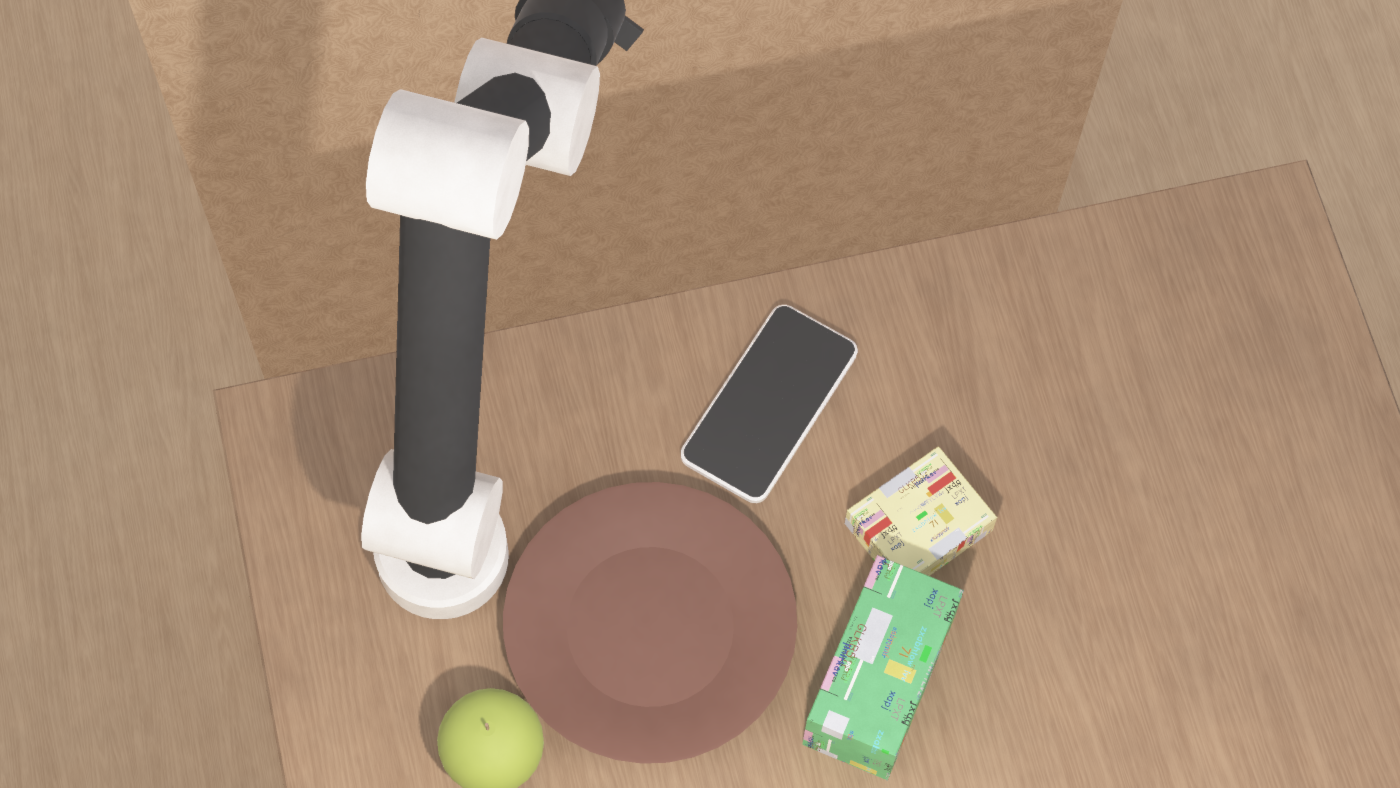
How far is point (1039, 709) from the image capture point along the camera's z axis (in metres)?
1.851

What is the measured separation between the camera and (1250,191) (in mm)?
2013

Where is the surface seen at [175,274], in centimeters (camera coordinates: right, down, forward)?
(-57.8, -13.2, 286.5)

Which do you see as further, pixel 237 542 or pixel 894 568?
pixel 237 542

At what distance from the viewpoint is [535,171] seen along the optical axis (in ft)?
8.159

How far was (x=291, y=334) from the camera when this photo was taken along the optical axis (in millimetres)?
2687

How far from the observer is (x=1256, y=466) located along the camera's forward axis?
6.316ft

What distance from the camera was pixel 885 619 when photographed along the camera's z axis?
180.4 cm

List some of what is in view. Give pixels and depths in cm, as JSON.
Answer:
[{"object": "plate", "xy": [650, 622], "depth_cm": 186.8}]

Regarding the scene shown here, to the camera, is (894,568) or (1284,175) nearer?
(894,568)

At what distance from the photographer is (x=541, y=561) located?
1.873m

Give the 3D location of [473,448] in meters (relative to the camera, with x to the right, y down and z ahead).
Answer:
(-0.151, 0.036, 1.735)

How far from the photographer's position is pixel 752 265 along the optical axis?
279.9 centimetres

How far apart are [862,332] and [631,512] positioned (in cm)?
22.9

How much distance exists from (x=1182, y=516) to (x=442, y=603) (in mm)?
544

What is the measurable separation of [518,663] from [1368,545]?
2.052ft

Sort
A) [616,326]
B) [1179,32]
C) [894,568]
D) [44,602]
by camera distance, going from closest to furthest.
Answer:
[894,568] → [616,326] → [44,602] → [1179,32]

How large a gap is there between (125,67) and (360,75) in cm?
80.6
